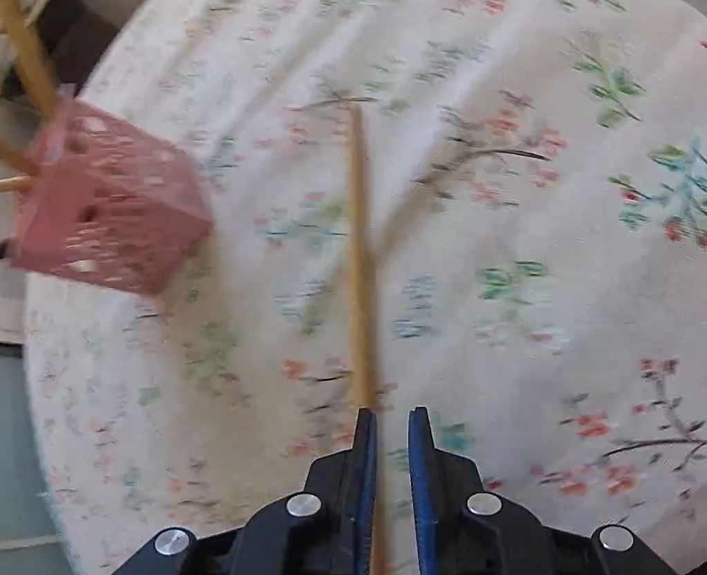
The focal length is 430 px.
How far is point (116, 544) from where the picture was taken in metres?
0.25

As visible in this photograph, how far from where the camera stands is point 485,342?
139 mm

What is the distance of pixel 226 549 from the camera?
7.0 centimetres

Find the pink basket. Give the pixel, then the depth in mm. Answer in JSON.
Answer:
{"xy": [112, 208], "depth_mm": 182}

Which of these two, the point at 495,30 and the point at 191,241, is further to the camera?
the point at 191,241

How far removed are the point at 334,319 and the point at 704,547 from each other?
0.548 feet

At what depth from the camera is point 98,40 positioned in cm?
72.8

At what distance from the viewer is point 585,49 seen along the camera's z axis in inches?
5.28

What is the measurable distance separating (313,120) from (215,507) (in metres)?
0.20

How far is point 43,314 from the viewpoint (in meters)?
0.38

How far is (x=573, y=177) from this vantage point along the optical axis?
0.434 feet

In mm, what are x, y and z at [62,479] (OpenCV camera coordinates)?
(-292, 178, 314)

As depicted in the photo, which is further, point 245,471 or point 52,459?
point 52,459

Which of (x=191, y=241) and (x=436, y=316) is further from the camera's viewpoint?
(x=191, y=241)

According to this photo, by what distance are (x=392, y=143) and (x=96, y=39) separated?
0.98 m

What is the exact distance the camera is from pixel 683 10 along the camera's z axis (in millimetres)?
111

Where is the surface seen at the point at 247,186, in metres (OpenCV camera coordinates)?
(-0.056, -0.053, 0.216)

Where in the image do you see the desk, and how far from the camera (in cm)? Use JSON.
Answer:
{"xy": [640, 70], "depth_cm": 12.1}

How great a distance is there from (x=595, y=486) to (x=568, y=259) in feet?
0.25
